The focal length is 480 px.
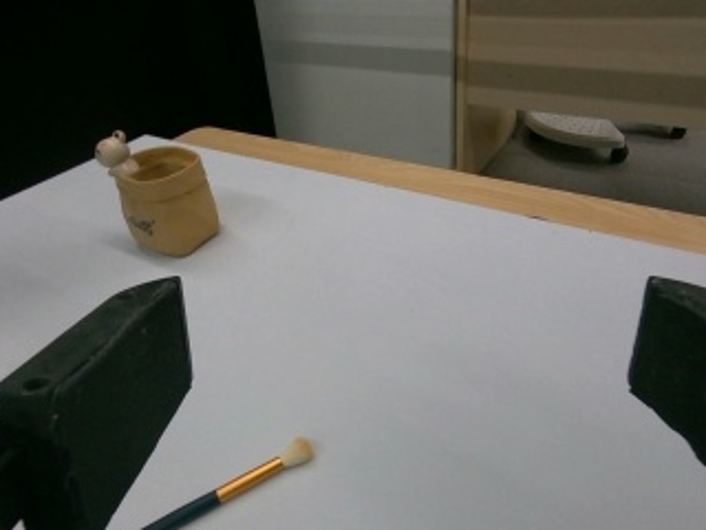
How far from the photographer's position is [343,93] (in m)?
1.702

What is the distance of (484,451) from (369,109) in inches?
61.94

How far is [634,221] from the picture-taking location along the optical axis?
1.415 ft

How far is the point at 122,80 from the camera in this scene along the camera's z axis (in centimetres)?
116.4

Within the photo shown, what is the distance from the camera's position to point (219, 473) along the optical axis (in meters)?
0.255

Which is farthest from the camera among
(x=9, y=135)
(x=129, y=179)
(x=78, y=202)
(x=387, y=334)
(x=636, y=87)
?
(x=636, y=87)

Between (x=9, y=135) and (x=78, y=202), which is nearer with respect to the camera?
(x=78, y=202)

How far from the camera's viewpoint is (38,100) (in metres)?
1.023

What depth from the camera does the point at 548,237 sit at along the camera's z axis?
39.7 centimetres

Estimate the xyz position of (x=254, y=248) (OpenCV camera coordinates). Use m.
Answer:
(-0.087, -0.015, 0.429)

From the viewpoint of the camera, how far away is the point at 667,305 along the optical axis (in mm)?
82

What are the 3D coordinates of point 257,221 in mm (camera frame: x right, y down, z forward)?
(-93, -42, 468)

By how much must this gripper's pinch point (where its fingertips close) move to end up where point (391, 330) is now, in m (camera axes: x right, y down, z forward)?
(0.015, 0.038, 0.215)

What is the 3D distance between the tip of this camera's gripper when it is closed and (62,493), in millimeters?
74

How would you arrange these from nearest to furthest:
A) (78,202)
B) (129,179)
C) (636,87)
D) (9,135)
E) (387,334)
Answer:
(387,334) < (129,179) < (78,202) < (9,135) < (636,87)

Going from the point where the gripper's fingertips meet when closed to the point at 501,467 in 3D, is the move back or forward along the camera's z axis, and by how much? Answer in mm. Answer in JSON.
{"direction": "forward", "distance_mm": 127}

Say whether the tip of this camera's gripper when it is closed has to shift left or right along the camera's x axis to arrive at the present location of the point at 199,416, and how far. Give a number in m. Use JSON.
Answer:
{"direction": "left", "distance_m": 0.103}

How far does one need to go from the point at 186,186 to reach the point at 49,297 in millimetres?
145

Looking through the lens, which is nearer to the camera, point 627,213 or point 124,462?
point 124,462

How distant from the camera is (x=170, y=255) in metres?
0.427

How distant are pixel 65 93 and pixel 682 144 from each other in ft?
6.735

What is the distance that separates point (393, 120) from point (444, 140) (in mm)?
196

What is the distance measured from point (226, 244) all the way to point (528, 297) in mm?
265

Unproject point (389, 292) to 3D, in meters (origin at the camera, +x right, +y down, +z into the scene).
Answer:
(0.028, 0.021, 0.361)

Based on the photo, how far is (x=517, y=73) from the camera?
4.552ft

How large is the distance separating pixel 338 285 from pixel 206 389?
0.407 feet

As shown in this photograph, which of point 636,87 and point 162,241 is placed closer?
point 162,241
